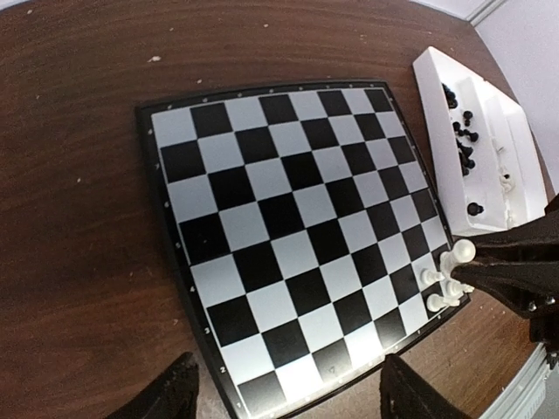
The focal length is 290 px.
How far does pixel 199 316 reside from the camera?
19.7 cm

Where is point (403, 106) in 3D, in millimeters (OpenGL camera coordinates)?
(149, 143, -341)

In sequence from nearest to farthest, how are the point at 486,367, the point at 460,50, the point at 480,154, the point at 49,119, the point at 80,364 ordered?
the point at 80,364, the point at 49,119, the point at 486,367, the point at 480,154, the point at 460,50

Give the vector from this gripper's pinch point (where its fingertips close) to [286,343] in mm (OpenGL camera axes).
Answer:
(-2, -43, -119)

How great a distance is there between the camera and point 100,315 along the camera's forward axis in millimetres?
185

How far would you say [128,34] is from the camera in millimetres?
242

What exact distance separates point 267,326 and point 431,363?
0.197 meters

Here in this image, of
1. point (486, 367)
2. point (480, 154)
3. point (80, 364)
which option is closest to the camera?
point (80, 364)

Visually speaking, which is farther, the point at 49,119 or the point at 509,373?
the point at 509,373

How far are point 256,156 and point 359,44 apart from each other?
0.249 m

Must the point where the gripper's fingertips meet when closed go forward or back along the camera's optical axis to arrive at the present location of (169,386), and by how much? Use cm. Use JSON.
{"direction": "back", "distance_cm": 2.4}

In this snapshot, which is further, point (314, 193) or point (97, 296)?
point (314, 193)

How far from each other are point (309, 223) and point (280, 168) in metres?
0.052

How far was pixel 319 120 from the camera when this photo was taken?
0.269 metres

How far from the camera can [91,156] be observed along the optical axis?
208 mm

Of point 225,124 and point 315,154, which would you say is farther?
point 315,154

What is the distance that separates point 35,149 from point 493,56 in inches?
34.55

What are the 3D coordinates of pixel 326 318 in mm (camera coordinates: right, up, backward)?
(31, -80, -227)

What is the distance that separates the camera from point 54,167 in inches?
7.64

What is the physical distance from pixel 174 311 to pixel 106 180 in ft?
0.391

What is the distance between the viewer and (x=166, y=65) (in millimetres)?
248

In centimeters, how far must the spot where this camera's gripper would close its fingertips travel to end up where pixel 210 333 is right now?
12.1

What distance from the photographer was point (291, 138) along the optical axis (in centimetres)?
25.4

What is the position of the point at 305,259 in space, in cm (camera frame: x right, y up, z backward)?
(1.4, -3.3, -23.2)

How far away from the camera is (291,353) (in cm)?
21.1

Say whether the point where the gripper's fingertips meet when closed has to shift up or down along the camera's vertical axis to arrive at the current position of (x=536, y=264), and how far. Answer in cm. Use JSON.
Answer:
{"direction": "up", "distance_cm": 2.9}
